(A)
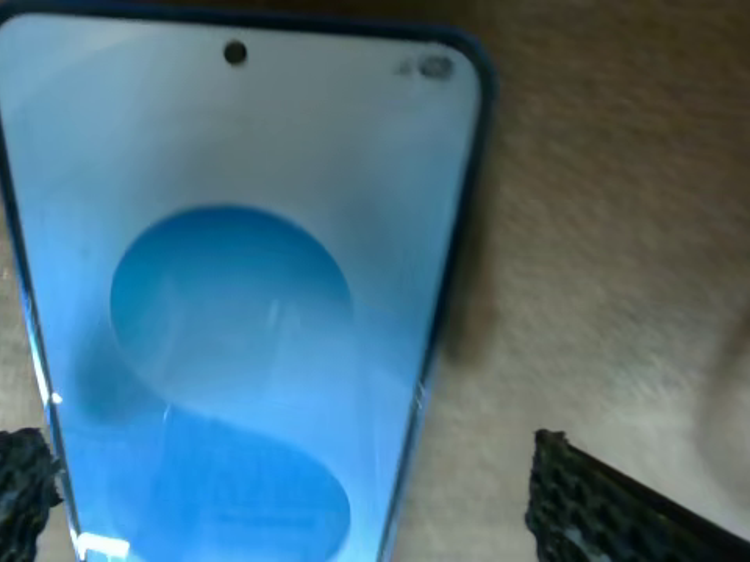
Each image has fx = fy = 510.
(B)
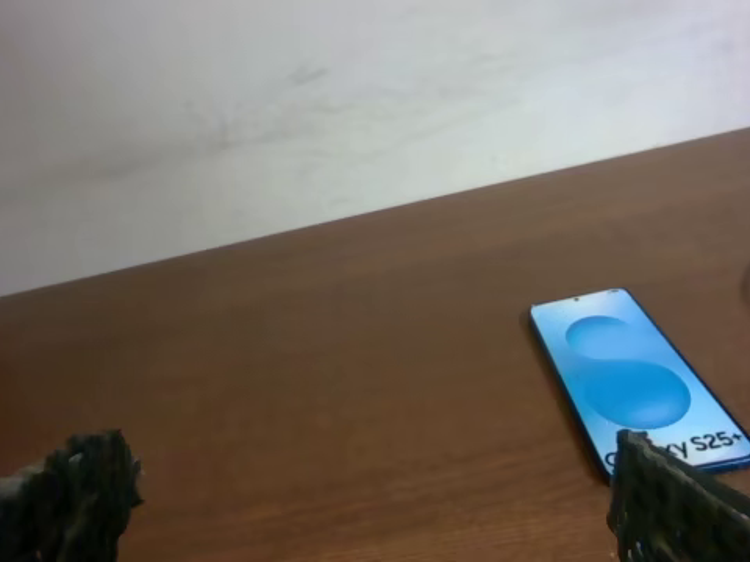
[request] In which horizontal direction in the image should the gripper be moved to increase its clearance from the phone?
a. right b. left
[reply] b
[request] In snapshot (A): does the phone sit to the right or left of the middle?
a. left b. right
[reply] a
